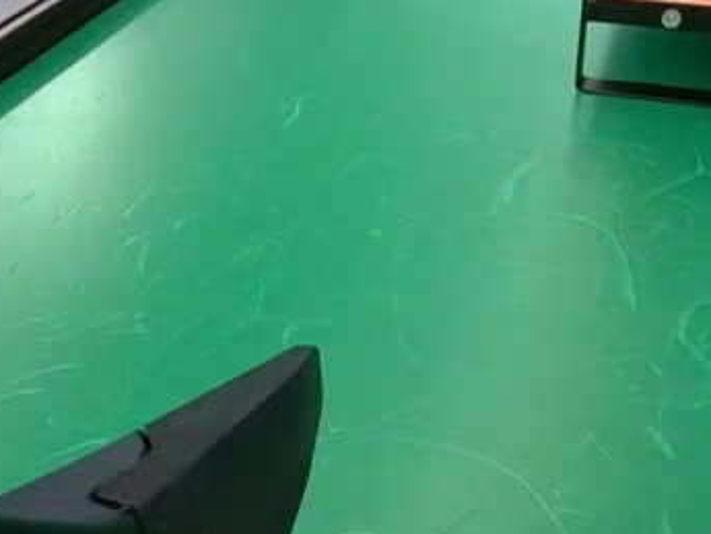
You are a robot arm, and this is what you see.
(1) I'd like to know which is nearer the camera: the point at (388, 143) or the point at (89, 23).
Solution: The point at (388, 143)
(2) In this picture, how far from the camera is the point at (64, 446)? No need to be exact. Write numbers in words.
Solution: Twenty-two centimetres
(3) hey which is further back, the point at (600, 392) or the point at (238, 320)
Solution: The point at (238, 320)
